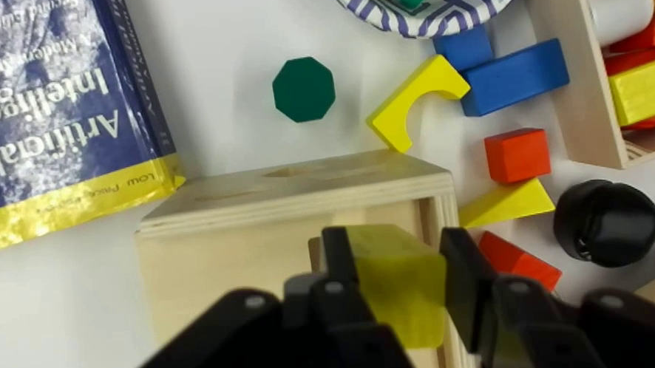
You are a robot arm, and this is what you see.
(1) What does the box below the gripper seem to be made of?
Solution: It seems to be made of light-coloured wood.
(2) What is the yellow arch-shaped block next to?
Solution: It is next to the blue blocks.
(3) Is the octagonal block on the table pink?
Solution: No, the octagonal block is dark green.
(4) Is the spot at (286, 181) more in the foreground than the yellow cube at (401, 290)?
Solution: no
